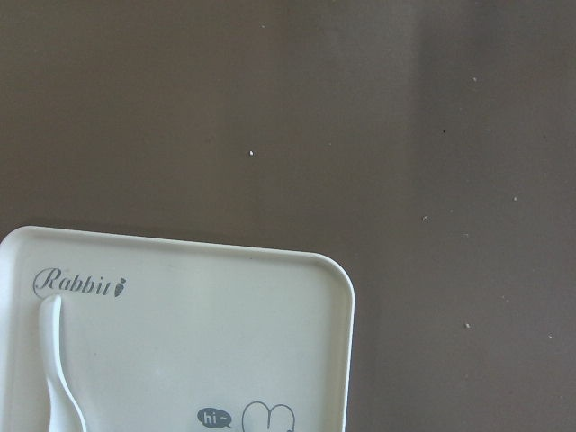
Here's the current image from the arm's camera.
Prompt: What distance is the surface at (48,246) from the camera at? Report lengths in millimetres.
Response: ~362 millimetres.

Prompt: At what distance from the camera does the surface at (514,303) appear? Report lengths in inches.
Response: ~11.9 inches.

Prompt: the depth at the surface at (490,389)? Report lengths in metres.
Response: ~0.304 metres.

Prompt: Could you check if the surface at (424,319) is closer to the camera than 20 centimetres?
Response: No.

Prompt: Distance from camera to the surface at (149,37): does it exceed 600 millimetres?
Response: No.

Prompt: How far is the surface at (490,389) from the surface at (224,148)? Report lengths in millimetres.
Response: ~273 millimetres.

